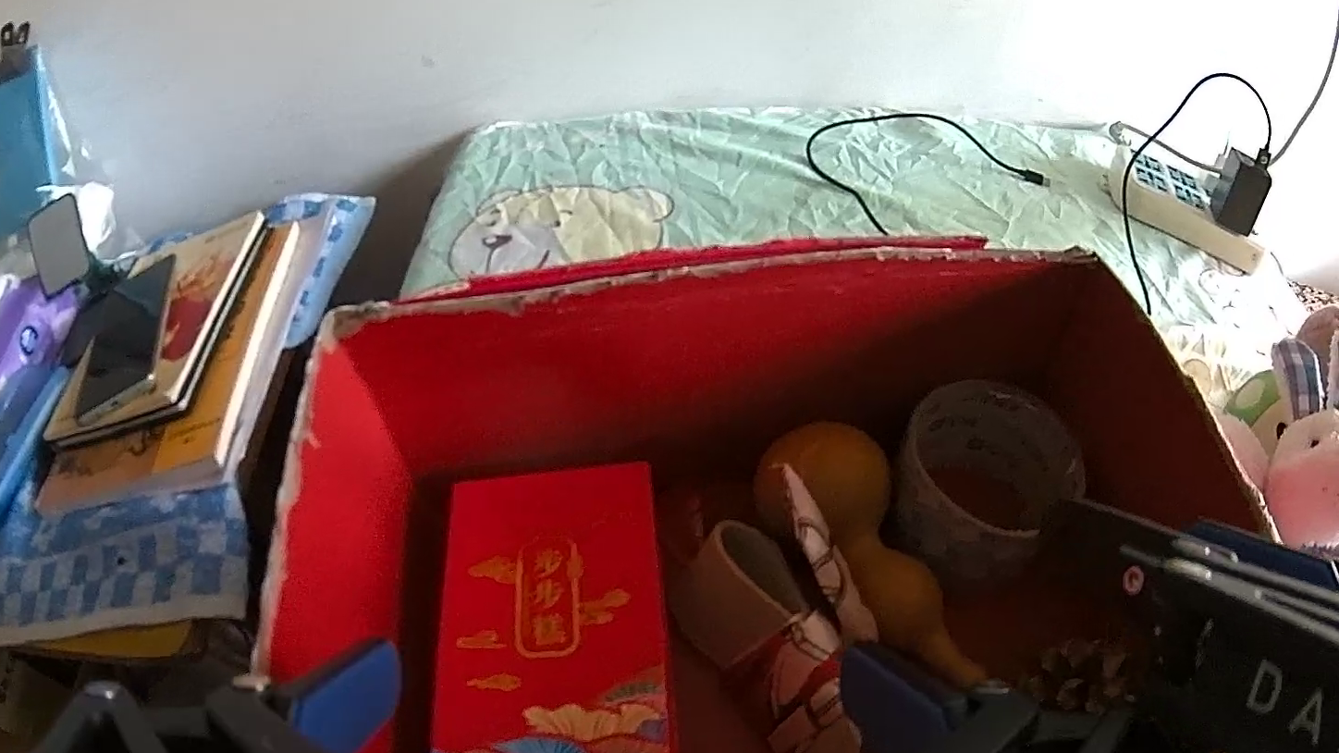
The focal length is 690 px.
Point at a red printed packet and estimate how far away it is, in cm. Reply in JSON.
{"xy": [552, 631], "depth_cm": 23.3}
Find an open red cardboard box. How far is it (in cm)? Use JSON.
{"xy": [346, 453], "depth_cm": 21.4}
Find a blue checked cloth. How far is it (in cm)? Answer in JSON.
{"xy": [48, 565], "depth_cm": 33.1}
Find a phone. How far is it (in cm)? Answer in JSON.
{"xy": [128, 348], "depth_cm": 38.1}
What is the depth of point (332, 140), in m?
0.558
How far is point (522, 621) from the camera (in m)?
0.236
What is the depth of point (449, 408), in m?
0.252
